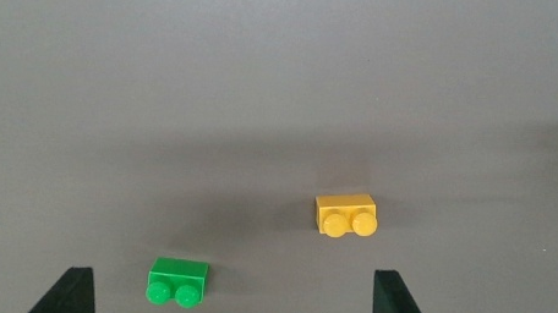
If the camera image were flipped horizontally, on which side of the green two-stud brick at x=176, y=281 would the yellow block at x=345, y=214 appear, left or right?
left
Always grabbing the rightmost remaining item in view, which of the green two-stud brick at x=176, y=281 or the yellow block at x=345, y=214 gets picked second?
the green two-stud brick
